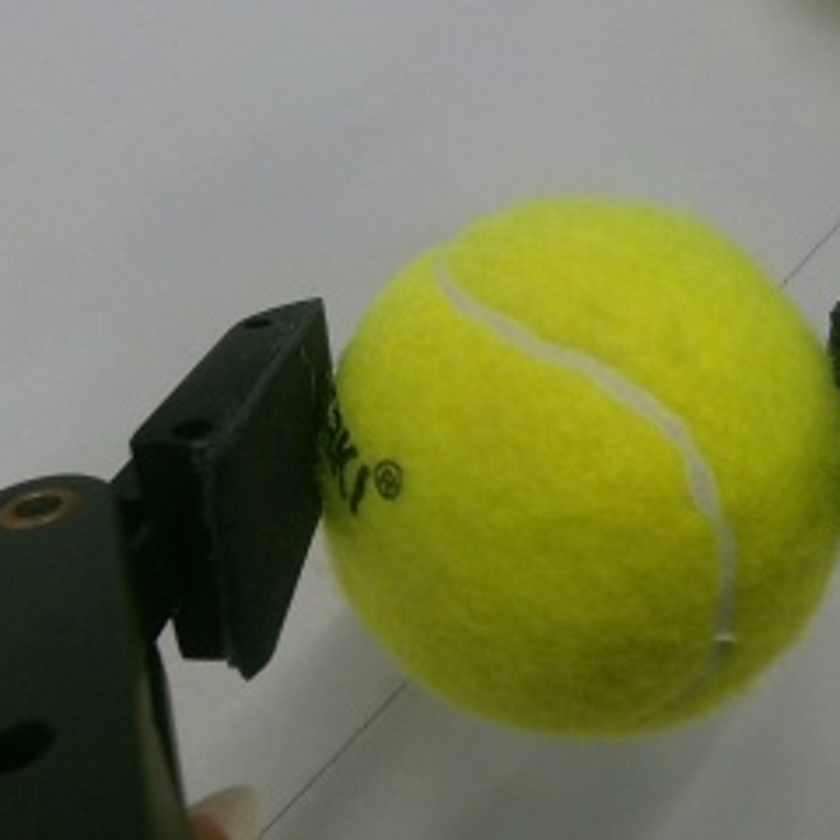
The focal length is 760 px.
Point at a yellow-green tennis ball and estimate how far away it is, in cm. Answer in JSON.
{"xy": [586, 460], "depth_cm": 8.1}
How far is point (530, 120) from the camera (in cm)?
19.4
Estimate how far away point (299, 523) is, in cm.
9.8
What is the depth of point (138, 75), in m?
0.19
